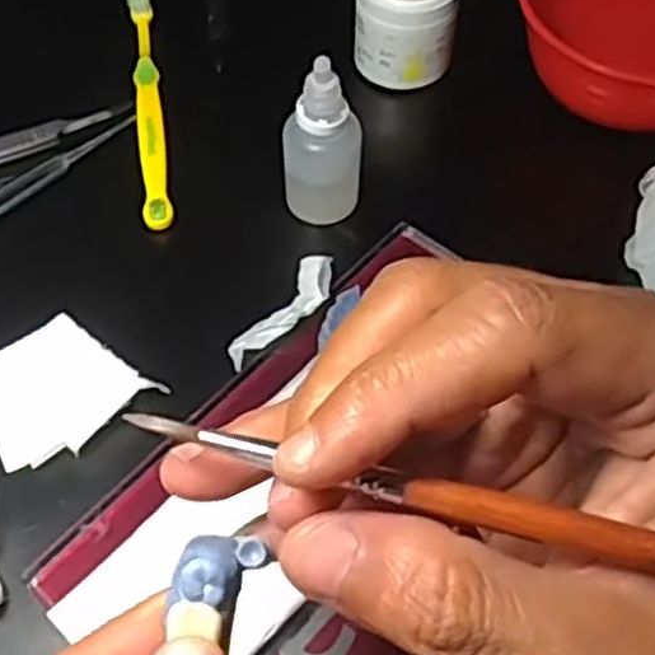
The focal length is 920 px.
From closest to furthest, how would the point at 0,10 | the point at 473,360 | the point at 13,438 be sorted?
the point at 473,360 → the point at 13,438 → the point at 0,10

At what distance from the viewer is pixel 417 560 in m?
0.16

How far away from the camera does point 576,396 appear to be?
0.16 metres

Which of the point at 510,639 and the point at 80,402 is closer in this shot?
the point at 510,639

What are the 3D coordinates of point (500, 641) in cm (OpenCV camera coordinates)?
(2.9, 5.3, 15.7)

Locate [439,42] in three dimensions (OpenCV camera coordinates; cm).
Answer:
(4.9, -12.6, 40.8)

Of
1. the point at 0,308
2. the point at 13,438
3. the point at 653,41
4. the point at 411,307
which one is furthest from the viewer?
the point at 653,41

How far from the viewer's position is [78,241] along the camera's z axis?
0.39 metres

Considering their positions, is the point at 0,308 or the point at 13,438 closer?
the point at 13,438

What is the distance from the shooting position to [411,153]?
17.52 inches

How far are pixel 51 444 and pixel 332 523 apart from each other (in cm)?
18.5

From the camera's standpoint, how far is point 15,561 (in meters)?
0.31

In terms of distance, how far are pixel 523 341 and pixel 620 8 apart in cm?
32.2

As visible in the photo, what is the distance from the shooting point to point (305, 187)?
14.72 inches

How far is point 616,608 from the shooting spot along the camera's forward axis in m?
0.17

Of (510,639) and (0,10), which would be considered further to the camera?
(0,10)

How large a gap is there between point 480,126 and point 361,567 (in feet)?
1.17

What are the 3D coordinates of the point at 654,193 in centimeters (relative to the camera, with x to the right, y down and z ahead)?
(12.9, -5.3, 37.3)

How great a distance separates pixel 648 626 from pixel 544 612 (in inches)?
0.75

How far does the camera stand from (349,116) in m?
0.36

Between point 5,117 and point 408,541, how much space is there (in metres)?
0.53

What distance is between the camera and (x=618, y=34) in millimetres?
426
